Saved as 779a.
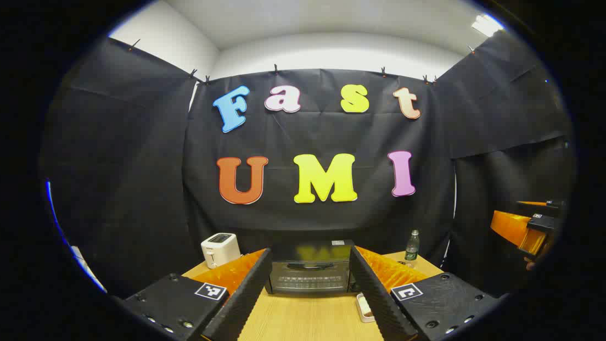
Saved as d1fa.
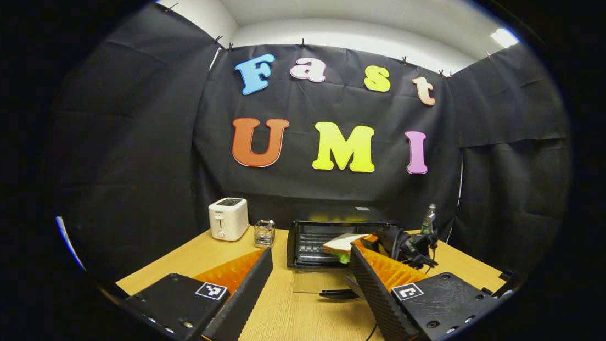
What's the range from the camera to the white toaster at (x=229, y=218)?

562 millimeters

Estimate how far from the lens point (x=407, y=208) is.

818 millimeters

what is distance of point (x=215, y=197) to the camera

854 millimeters

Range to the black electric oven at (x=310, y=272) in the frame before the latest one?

430 millimeters

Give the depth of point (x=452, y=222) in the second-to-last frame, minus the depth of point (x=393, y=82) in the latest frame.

-157 millimeters

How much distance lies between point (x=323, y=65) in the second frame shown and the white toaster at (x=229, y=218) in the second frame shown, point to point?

1041 millimeters

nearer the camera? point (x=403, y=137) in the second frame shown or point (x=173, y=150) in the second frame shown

Point (x=173, y=150) in the second frame shown

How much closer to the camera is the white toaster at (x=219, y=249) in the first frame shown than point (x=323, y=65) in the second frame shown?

306 millimeters

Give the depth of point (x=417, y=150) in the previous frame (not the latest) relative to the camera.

832 millimeters

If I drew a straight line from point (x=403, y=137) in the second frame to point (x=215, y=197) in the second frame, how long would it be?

1093 millimeters

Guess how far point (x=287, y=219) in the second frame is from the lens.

815 millimeters

